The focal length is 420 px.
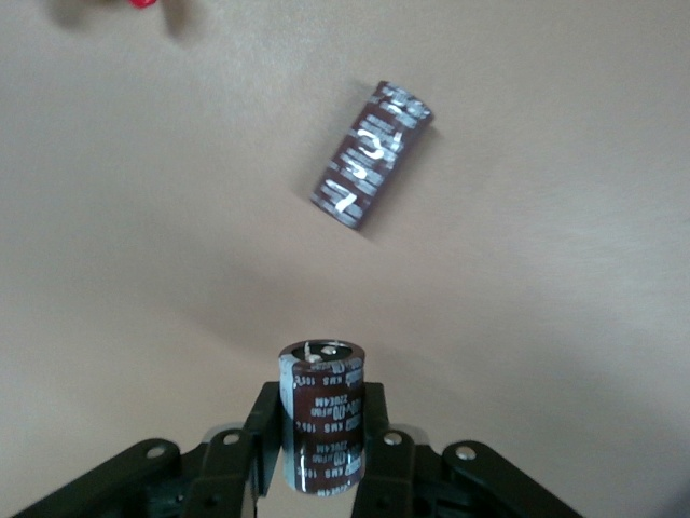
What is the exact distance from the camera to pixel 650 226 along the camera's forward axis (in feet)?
0.658

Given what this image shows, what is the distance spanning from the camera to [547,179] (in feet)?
0.658

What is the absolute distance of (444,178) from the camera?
20.5 centimetres

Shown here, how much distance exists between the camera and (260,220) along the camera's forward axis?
8.50 inches

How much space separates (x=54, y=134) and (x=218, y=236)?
0.101 meters

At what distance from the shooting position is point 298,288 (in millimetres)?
221

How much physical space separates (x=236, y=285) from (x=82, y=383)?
114 millimetres

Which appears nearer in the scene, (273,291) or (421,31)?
(421,31)

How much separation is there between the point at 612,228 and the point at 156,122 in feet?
0.764

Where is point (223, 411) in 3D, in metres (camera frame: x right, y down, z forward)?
(-0.071, 0.085, 0.238)

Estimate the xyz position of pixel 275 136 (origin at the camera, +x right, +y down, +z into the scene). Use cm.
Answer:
(-3.6, -6.3, 20.8)

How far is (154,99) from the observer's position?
20.9 centimetres

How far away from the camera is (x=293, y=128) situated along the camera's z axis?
0.206 meters

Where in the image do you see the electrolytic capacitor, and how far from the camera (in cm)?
(321, 416), 13.4 cm

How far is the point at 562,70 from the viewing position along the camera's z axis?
0.627 feet

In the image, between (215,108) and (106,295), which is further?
(106,295)

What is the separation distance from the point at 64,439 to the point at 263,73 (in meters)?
0.243
